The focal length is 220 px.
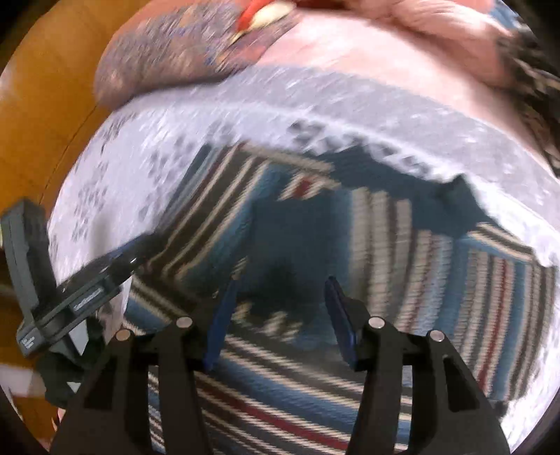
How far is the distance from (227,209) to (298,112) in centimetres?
17.1

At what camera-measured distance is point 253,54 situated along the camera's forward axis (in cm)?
34.4

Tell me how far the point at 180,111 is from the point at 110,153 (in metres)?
0.21

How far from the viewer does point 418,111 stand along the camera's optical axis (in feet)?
0.78

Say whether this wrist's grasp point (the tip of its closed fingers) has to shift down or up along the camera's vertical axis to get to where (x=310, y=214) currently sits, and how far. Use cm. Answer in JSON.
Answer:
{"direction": "up", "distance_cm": 5.1}

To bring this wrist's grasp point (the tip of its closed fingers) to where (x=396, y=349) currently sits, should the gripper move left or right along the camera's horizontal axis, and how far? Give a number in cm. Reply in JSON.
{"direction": "right", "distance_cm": 4.0}

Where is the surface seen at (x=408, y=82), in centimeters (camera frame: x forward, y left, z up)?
(26.6, -23.1, 26.5)

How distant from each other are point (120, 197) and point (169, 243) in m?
0.18

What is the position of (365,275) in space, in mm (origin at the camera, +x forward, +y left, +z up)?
(174, -74, -41)

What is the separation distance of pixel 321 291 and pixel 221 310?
0.11m

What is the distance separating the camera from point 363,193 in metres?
0.20

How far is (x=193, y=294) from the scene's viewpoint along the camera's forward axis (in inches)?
7.82

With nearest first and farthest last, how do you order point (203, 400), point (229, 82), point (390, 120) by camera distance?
1. point (203, 400)
2. point (390, 120)
3. point (229, 82)

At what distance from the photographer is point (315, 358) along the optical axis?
162 millimetres

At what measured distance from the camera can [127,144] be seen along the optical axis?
1.139ft

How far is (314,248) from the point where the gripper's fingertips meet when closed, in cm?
7.2

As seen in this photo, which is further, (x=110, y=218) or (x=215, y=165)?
(x=110, y=218)

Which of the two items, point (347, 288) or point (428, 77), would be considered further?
point (428, 77)

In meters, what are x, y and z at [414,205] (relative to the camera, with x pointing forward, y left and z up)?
(0.186, -0.136, 0.024)

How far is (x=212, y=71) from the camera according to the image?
0.30 meters

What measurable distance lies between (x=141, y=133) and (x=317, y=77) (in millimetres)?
360

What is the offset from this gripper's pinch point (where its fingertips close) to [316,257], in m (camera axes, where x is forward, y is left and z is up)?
(0.060, -0.032, 0.012)

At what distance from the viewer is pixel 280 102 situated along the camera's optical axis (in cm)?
28.5

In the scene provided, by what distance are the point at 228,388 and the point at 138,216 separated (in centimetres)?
25.9

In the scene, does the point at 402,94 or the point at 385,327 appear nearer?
the point at 385,327

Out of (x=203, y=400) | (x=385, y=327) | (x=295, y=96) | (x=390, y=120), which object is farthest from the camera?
(x=295, y=96)

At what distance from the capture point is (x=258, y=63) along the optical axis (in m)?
0.36
